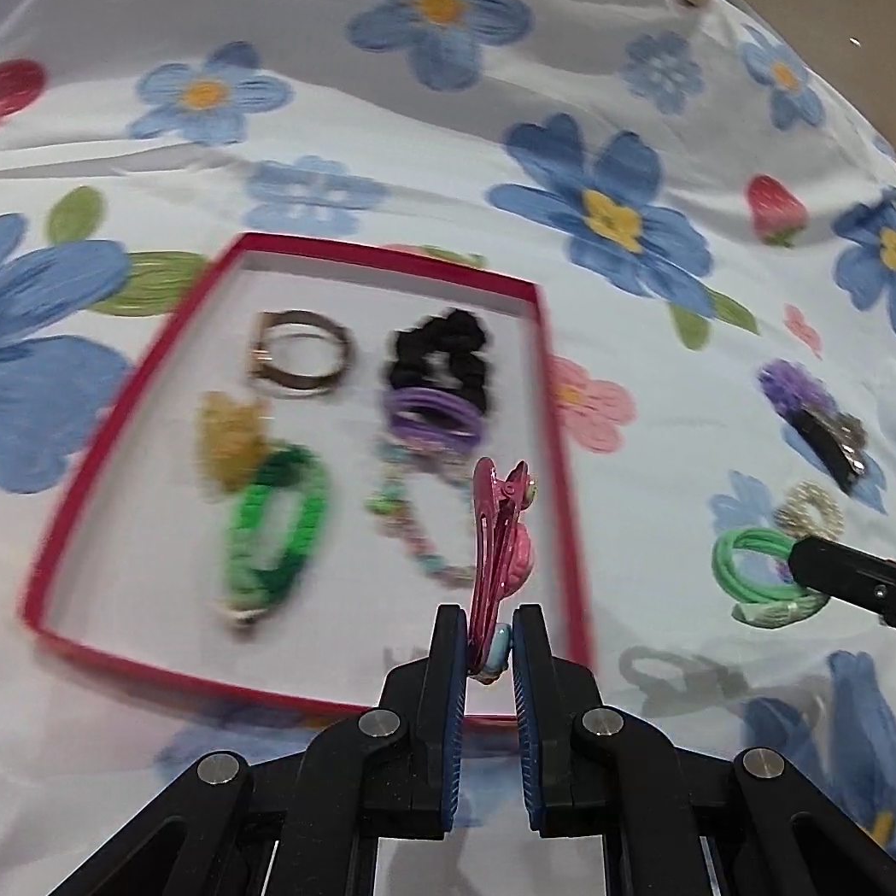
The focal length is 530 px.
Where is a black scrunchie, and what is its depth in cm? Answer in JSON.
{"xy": [456, 336], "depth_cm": 28.9}
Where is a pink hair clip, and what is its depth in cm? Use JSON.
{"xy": [499, 501], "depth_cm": 13.6}
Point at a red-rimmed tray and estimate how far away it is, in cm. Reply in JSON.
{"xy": [124, 587], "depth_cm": 17.2}
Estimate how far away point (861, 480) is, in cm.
41.8
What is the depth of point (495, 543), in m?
0.13
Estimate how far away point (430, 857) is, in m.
0.12
